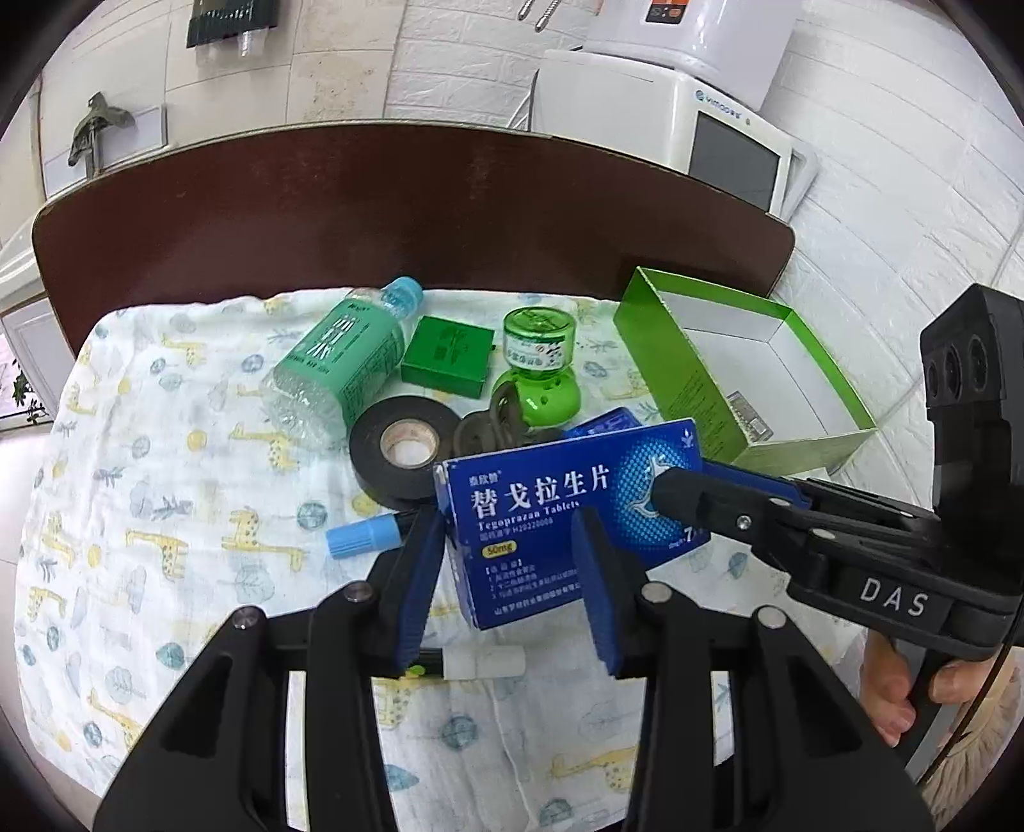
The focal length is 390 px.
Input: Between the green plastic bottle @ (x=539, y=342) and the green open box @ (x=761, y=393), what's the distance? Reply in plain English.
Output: About 318 millimeters, straight-line.
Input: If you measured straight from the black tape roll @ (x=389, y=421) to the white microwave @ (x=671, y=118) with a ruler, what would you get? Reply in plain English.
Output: About 385 millimeters apart.
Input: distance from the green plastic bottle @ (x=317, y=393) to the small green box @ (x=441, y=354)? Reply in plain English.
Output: I get 104 millimeters.
